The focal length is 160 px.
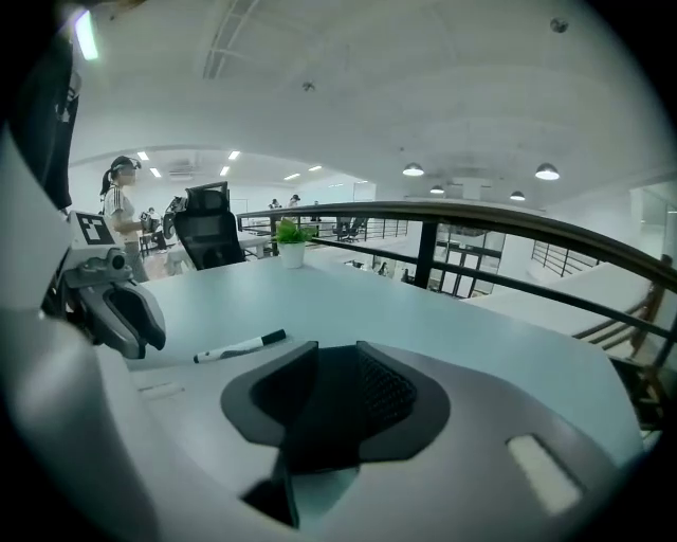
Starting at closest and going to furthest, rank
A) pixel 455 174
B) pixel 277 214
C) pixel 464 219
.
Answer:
pixel 464 219
pixel 277 214
pixel 455 174

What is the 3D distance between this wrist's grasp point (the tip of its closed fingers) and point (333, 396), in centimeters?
10.0

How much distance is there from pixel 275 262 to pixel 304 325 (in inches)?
18.40

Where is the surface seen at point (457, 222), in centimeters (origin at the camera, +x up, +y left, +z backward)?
(15.1, -42.4, -49.2)

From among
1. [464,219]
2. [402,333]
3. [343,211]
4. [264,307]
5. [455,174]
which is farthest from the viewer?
[455,174]

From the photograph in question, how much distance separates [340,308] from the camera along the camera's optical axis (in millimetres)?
356

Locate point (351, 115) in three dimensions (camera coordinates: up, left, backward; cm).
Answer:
(329.6, -27.9, -279.9)

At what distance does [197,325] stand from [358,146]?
470.8cm

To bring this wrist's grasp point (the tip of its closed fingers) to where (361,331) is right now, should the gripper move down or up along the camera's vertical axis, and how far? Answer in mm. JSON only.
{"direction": "down", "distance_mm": 69}

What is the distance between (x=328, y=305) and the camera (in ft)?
1.197

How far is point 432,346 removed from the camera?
0.235m

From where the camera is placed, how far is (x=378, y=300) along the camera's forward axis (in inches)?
15.56

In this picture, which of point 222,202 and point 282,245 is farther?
point 222,202

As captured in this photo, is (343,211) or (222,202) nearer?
(343,211)

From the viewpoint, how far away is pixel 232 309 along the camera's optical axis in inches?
12.55

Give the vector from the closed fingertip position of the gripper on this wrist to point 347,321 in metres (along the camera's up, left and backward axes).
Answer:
(-0.059, -0.024, -0.205)

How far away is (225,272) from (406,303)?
2.042 feet

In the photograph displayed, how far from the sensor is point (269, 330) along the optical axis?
268 mm

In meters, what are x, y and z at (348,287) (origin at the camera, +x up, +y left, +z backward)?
(-0.065, -0.028, -0.465)

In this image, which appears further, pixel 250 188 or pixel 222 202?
pixel 250 188

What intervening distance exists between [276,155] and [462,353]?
3879 millimetres

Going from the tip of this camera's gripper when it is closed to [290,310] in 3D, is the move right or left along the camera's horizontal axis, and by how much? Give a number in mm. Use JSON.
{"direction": "left", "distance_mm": 100}

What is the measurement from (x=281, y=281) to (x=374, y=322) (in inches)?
12.45

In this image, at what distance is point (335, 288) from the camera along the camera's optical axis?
454 mm

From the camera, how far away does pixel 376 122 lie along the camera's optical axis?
2.962 metres

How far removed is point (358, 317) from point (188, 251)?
3.323 ft

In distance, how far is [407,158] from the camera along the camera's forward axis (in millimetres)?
4138
